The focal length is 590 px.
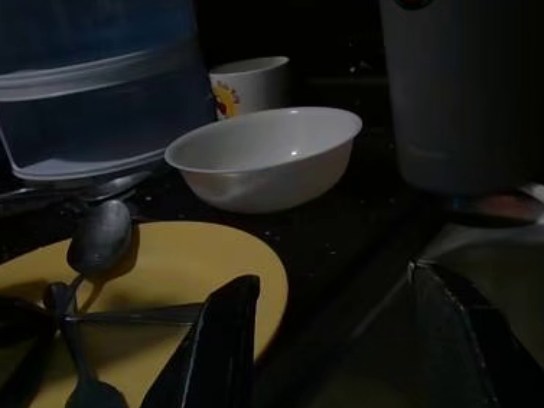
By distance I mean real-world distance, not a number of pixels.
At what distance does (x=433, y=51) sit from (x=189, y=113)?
1.000 ft

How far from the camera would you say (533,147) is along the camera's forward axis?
0.399m

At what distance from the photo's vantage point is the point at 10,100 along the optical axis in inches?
21.82

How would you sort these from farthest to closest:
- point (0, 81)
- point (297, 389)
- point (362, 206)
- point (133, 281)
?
1. point (0, 81)
2. point (362, 206)
3. point (133, 281)
4. point (297, 389)

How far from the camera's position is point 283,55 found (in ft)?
2.129

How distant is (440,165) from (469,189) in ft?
0.090

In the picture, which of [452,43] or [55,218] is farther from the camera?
[55,218]

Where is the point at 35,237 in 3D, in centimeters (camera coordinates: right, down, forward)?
(-18.2, 2.5, 44.6)

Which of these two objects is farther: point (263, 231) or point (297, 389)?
point (263, 231)

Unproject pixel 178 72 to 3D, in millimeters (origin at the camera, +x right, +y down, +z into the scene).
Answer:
(-96, -135, 589)

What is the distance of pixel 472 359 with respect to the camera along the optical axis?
0.264ft

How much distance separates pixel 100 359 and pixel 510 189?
11.76 inches

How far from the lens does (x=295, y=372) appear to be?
0.293 m

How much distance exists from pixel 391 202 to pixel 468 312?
13.22 inches

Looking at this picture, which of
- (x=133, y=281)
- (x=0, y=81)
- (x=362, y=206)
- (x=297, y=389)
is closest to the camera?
(x=297, y=389)

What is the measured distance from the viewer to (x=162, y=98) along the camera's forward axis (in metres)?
0.585

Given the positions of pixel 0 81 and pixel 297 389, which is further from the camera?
pixel 0 81

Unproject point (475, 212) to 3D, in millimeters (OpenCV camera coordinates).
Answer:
(153, 6, 427)

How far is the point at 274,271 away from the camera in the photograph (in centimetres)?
30.7

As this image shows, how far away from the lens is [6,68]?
22.06 inches

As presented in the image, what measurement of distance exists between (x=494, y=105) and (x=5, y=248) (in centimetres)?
36.5

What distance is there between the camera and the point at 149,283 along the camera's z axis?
351 mm

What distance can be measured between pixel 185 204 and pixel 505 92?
10.09 inches
